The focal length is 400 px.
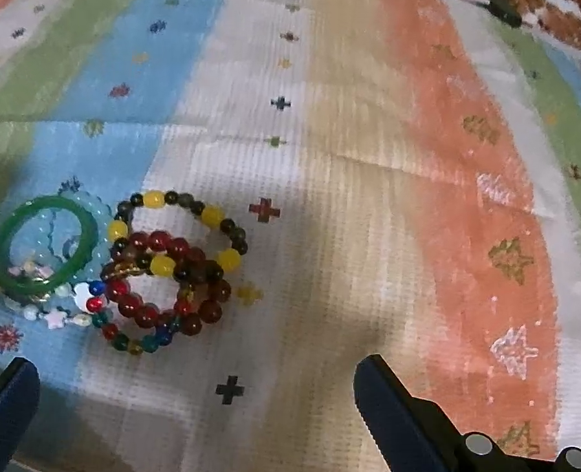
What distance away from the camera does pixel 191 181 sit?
262mm

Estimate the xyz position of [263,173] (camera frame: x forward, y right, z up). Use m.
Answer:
(0.271, -0.018, 0.043)

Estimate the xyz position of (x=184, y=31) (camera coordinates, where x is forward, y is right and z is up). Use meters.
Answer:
(0.369, -0.101, 0.217)

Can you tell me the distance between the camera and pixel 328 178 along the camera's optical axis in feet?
0.908

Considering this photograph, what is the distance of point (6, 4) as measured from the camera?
0.402 m

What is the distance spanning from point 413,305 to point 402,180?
9.7 centimetres

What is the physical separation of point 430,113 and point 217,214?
8.75 inches

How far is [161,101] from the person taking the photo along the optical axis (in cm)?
30.6

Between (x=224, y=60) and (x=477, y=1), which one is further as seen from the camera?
(x=477, y=1)

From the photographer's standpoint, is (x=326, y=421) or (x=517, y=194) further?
(x=517, y=194)

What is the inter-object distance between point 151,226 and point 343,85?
21.5 centimetres

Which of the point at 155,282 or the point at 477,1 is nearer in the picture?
the point at 155,282

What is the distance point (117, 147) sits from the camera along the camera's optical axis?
0.273 m

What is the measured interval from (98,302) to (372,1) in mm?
487

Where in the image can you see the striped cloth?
(398, 156)

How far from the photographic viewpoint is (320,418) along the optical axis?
0.195 metres

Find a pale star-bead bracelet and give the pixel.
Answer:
[59,315]

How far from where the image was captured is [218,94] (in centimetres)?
31.5

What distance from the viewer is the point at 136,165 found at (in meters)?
0.265

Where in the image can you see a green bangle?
[46, 252]
